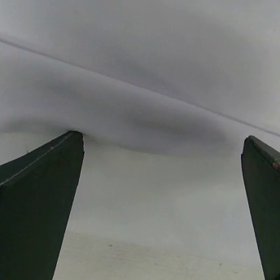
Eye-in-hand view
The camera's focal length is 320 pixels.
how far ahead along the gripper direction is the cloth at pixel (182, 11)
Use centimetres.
4.1
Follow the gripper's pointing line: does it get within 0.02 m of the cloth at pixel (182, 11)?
Nope
